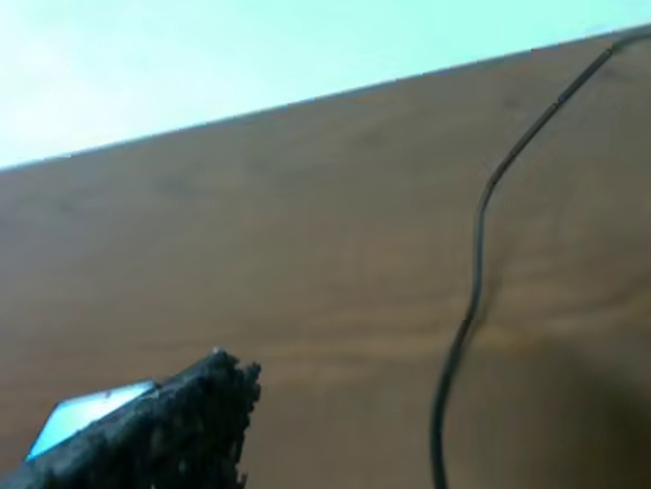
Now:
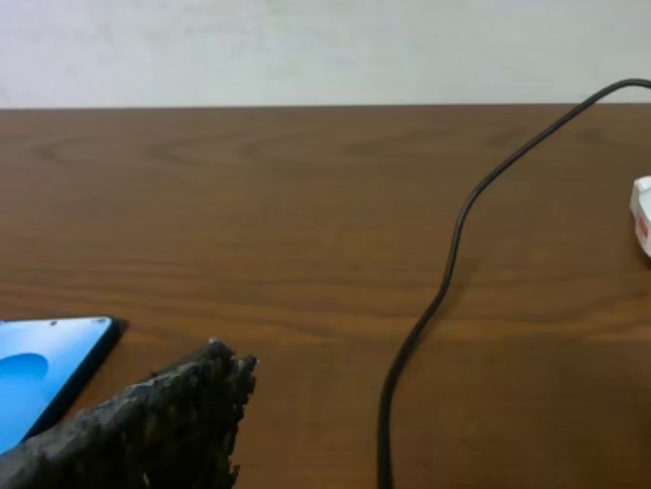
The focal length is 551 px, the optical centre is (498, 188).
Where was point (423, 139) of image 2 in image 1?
[435, 116]
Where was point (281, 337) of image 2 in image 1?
[324, 373]
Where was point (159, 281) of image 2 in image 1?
[201, 329]
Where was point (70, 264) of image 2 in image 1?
[117, 325]
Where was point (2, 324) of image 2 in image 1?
[67, 402]
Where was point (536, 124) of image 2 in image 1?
[552, 73]
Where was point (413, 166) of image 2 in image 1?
[428, 150]
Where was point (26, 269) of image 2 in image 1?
[80, 337]
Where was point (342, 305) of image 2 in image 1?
[378, 326]
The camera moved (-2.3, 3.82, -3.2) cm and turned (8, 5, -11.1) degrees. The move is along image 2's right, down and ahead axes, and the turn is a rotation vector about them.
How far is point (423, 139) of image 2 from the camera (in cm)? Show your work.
Same point in image 1: (435, 116)
Lens distortion: small
Without the rotation = (435, 116) rotated by (-8, -5, 11.1) degrees = (395, 177)
Shift in y = 177 - 139 = 38 px
Pixels from centre = 177 - 188 = -11 px
Depth = (focal length · move down - pixels from centre · move ahead) / shift = (551 · 3.82 - (-11) · (-3.2)) / 38 = (2104.82 - 35.2) / 38 = 2069.62 / 38 = 54.5 cm
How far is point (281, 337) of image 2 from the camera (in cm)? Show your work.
Same point in image 1: (324, 373)
Lens distortion: small
Without the rotation = (324, 373) rotated by (-8, -5, 11.1) degrees = (214, 425)
Shift in y = 425 - 337 = 88 px
Pixels from centre = 425 - 188 = 237 px
Depth = (focal length · move down - pixels from centre · move ahead) / shift = (551 · 3.82 - 237 · (-3.2)) / 88 = (2104.82 - (-758.4)) / 88 = 2863.22 / 88 = 32.5 cm
